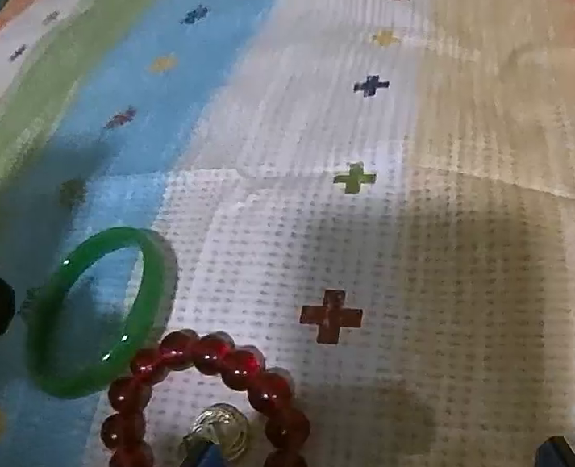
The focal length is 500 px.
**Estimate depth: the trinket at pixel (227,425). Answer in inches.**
5.8 in.

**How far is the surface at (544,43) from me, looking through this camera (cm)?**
23.8 cm.

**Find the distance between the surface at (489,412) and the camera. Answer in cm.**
13.0 cm.

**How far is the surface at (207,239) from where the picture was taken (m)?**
0.194 m.

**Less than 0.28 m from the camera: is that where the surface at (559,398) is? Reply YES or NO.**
YES.

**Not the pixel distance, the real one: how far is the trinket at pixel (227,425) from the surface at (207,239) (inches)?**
2.9 in.

